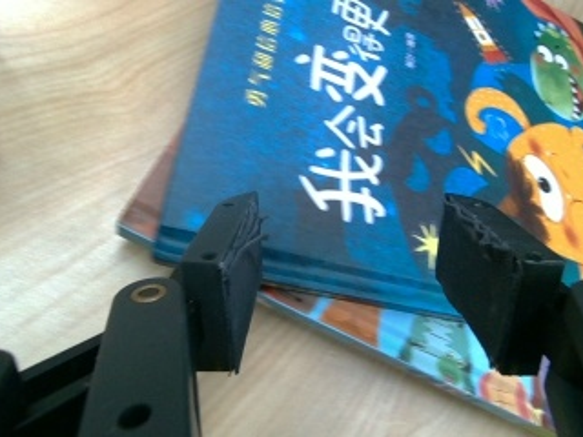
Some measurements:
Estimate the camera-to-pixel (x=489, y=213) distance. 88 millimeters.
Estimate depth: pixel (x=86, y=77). 162 millimeters.
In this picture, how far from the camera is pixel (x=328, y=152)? 153 millimeters.
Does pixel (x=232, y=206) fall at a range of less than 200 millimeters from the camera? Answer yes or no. Yes.
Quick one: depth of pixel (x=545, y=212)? 183 millimeters.
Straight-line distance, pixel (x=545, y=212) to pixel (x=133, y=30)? 207 millimeters.
